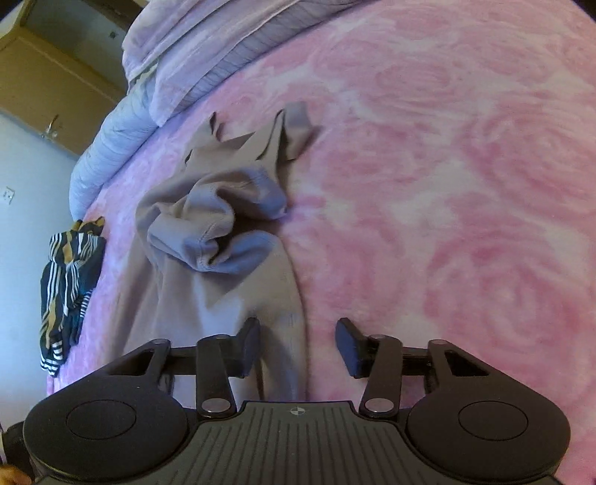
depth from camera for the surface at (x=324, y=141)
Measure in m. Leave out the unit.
0.232
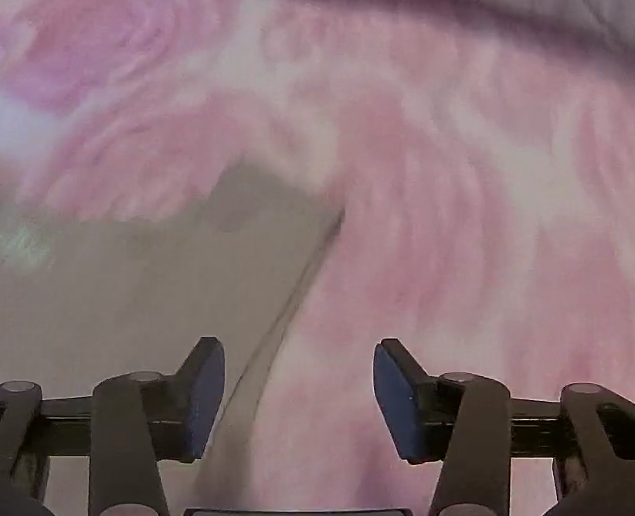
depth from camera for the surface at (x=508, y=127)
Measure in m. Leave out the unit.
0.306
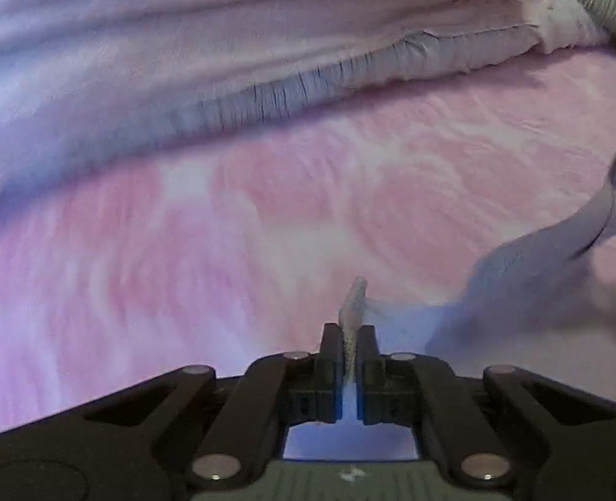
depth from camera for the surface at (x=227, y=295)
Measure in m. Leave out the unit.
0.307
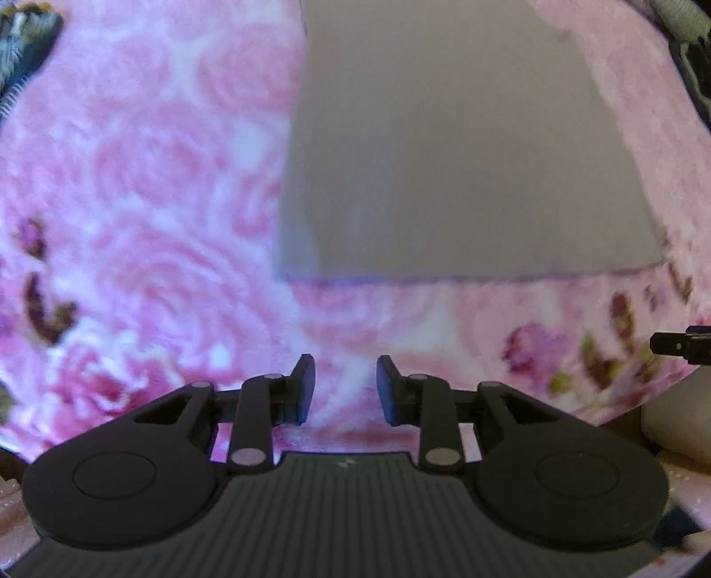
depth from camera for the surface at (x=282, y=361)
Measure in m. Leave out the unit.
0.182
